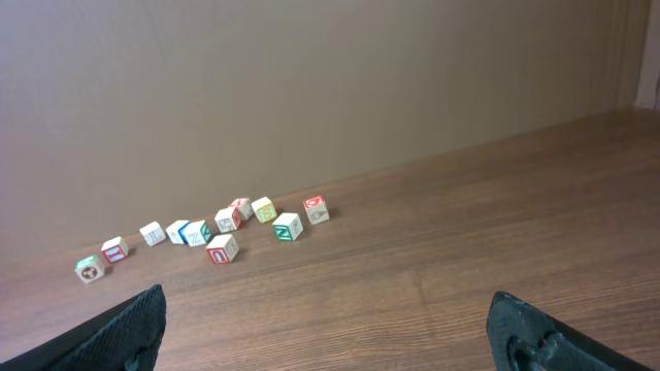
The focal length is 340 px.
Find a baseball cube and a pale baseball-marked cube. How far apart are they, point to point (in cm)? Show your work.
Baseball cube: pixel (287, 226), depth ≈ 47.5 cm
Pale baseball-marked cube: pixel (223, 246), depth ≈ 46.7 cm
Offset in the image plane ≈ 9.3 cm
Depth offset = 47.5 - 46.7 = 0.8 cm
Distance = √(offset in the image plane² + depth offset²) = √(9.3² + 0.8²) = 9.3 cm
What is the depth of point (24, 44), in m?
0.527
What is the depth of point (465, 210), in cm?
43.5
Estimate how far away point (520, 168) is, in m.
0.491
